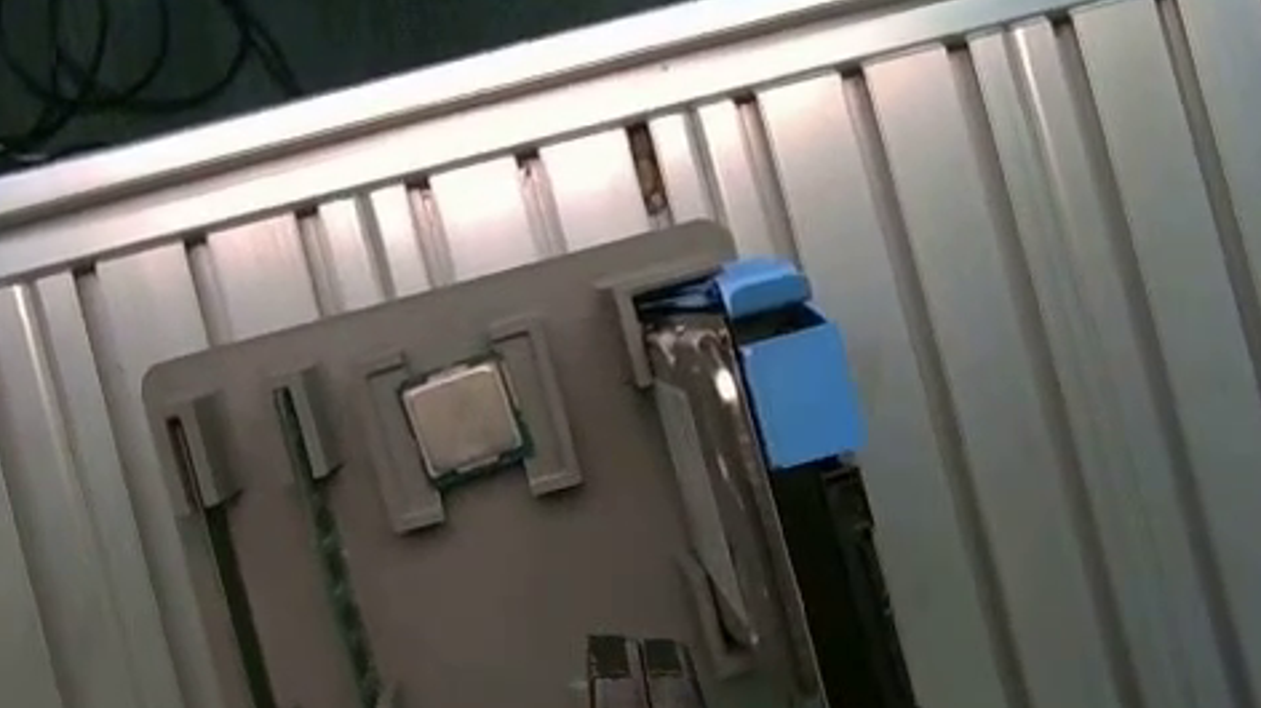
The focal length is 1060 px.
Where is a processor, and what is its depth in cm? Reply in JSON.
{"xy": [460, 418], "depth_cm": 35.0}
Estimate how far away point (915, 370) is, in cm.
37.6
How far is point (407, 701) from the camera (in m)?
0.356
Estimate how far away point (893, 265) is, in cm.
37.9
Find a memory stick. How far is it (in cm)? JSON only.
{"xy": [327, 567], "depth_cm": 33.5}
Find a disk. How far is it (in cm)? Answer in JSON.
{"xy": [797, 394], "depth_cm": 21.3}
